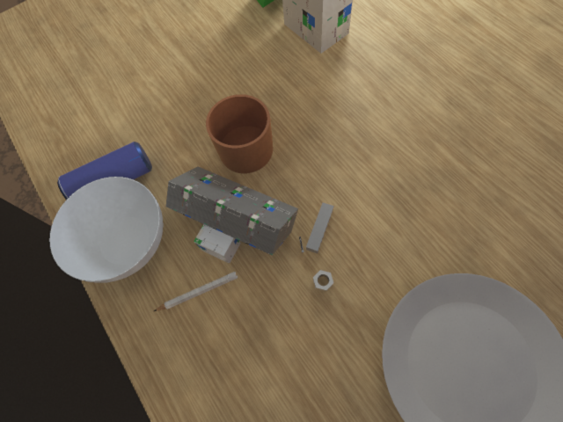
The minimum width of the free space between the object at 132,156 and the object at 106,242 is 1.4 centimeters.
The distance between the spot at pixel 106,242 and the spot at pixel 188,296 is 16.3 centimeters.
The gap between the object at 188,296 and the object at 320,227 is 10.8 centimeters.
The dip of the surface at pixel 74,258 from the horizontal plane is 57 degrees.
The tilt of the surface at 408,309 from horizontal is 25 degrees.
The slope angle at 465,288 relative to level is 24 degrees.
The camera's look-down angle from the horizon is 67 degrees.
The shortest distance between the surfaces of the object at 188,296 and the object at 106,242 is 5.9 centimeters.
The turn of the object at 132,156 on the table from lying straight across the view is 28 degrees.
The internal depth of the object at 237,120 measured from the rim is 7.3 centimeters.
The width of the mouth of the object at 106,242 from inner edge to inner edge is 15.2 centimeters.
